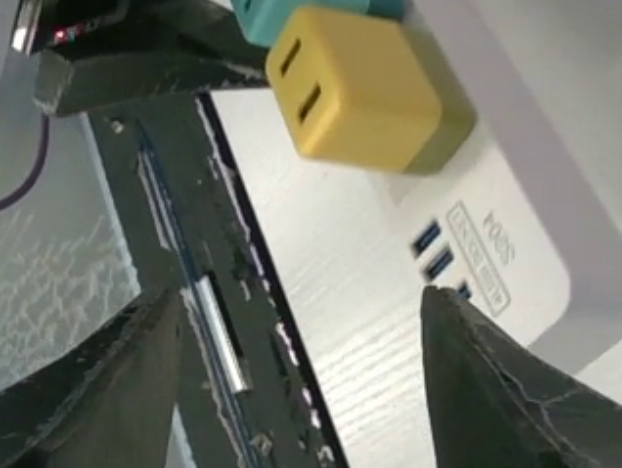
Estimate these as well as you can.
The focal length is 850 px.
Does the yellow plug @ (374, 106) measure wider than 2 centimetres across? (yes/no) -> yes
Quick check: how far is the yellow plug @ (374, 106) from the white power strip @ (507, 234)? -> approx. 4.7 centimetres
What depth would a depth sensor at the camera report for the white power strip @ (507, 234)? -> approx. 21.5 centimetres
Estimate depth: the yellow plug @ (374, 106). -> approx. 21.5 centimetres
